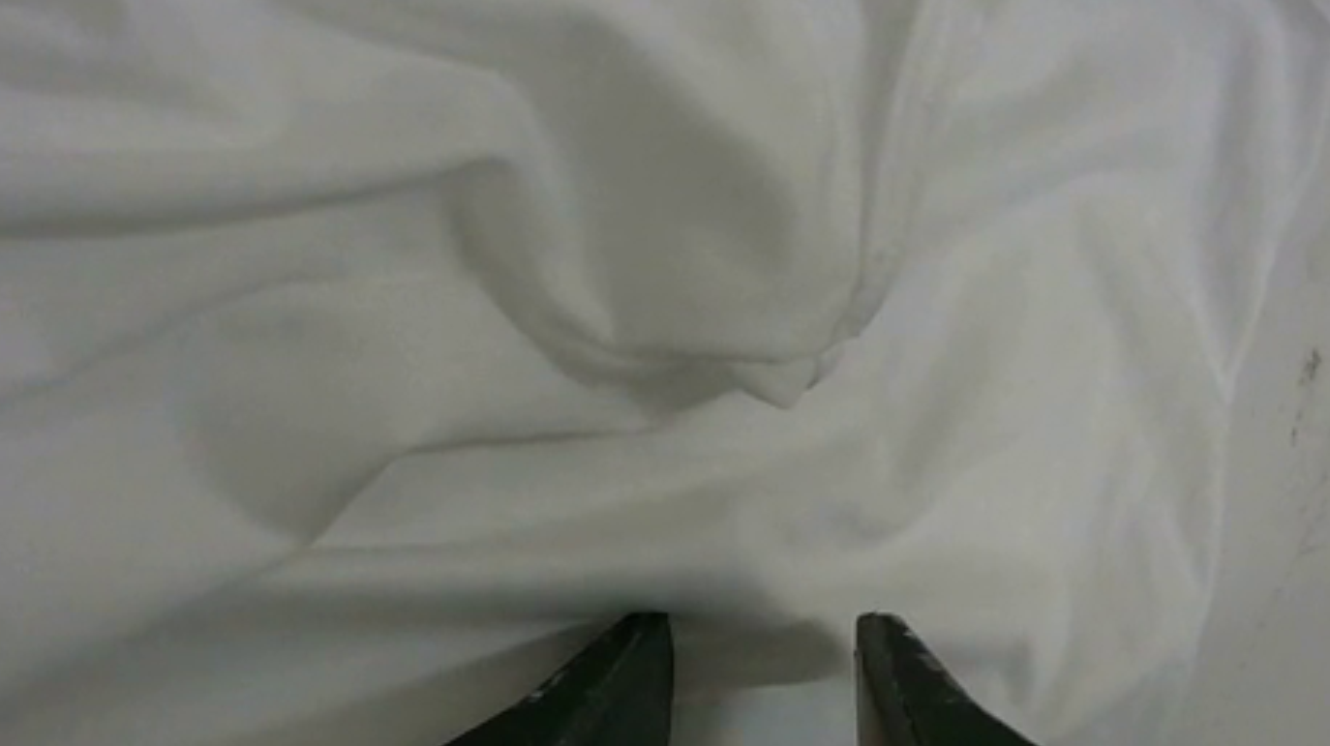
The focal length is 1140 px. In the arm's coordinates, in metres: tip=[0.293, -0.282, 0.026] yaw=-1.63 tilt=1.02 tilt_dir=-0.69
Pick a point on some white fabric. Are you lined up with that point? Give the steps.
White fabric: pixel (486, 227)
Going straight down, the gripper lands at: (705, 626)
Error right in the image ≈ -0.030 m
Error up in the image ≈ 0.051 m
Image right, in the arm's axes = (cos(yaw), sin(yaw)) = (cos(-1.63), sin(-1.63)) = (-0.059, -0.998)
Image up, in the arm's axes = (-sin(yaw), cos(yaw)) = (0.998, -0.059)
Move = error right · image right + error up · image up = -0.030 · (-0.059, -0.998) + 0.051 · (0.998, -0.059) = (0.053, 0.027) m
Target = tip + move = (0.293, -0.282) + (0.053, 0.027) = (0.346, -0.255) m
Length of the move = √(0.053² + 0.027²) = 0.059 m
Lined up (within 0.02 m)? 0.059 ≥ 0.02, so no
